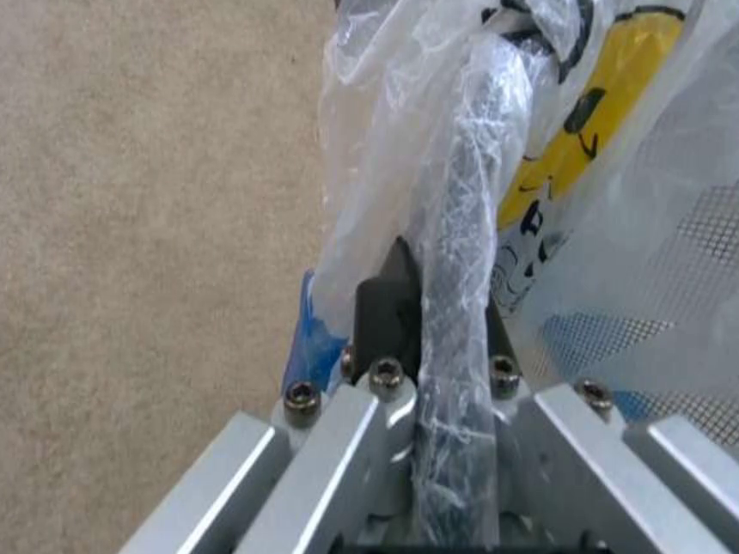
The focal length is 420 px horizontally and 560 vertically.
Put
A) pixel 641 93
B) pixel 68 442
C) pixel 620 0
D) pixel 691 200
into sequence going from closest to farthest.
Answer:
1. pixel 620 0
2. pixel 641 93
3. pixel 691 200
4. pixel 68 442

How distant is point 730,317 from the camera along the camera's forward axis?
0.613 ft

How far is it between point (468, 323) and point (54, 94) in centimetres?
54.6

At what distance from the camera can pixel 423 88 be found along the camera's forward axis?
12.0cm

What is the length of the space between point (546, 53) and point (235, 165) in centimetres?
41.5

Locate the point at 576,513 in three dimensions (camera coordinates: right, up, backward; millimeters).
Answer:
(38, -33, -76)

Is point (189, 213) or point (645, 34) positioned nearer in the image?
point (645, 34)

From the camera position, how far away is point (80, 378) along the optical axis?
1.249ft

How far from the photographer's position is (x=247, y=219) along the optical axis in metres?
0.449

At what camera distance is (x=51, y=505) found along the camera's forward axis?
34.7 centimetres

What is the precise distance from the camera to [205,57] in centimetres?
50.8

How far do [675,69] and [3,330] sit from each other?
19.95 inches

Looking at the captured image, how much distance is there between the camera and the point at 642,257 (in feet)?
0.653

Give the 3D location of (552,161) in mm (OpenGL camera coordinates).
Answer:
(67, 32, -152)

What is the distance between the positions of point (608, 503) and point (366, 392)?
4.6cm

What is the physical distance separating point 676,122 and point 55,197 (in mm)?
514

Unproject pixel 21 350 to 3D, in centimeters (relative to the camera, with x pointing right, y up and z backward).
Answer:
(-31.3, -5.0, -38.0)

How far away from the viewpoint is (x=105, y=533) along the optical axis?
34.6cm

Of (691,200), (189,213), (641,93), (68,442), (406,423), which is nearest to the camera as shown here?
(406,423)

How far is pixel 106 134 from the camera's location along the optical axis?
0.458 meters

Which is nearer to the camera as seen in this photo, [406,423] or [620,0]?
[406,423]

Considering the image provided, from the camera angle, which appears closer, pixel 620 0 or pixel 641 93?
pixel 620 0

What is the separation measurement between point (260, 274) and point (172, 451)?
0.147 m
